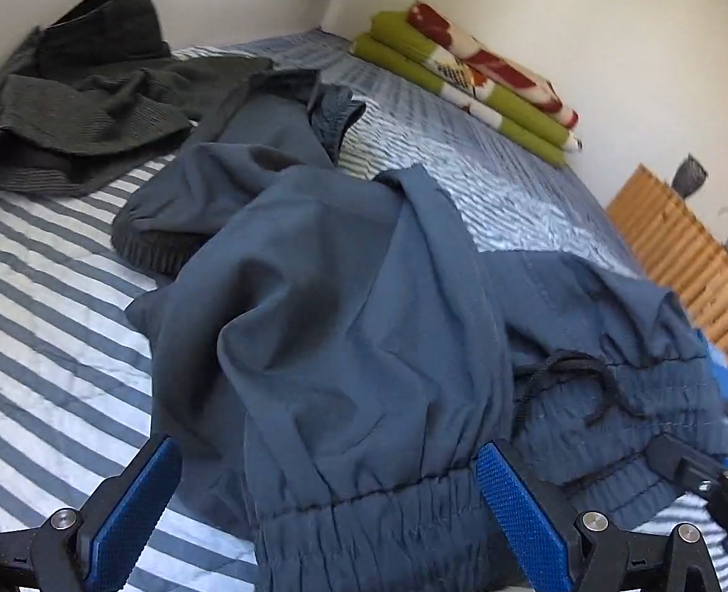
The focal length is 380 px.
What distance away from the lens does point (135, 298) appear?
0.204 m

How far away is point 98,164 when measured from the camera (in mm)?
276

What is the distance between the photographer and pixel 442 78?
1133 millimetres

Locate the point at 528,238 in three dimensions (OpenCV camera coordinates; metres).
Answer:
(0.279, -0.100, 0.601)

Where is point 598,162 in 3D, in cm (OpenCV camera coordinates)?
(117.3, -67.6, 155.8)

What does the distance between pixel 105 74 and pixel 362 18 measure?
4.593 ft

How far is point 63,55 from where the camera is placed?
0.270 metres

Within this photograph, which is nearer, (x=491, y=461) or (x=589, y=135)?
(x=491, y=461)

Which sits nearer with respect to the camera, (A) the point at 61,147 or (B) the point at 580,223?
(A) the point at 61,147

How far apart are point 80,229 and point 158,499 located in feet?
0.809

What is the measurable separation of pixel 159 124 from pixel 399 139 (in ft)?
1.420

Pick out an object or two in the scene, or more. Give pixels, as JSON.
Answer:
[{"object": "dark grey ribbed clothes", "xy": [78, 109]}, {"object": "stretchy waist", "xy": [374, 559]}]

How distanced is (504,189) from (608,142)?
4.300ft

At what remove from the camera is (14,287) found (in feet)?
0.568

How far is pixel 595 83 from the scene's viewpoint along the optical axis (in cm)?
132.6

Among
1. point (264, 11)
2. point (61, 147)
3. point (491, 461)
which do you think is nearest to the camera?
point (491, 461)

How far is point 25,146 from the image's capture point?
0.208 meters

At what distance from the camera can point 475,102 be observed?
1161mm
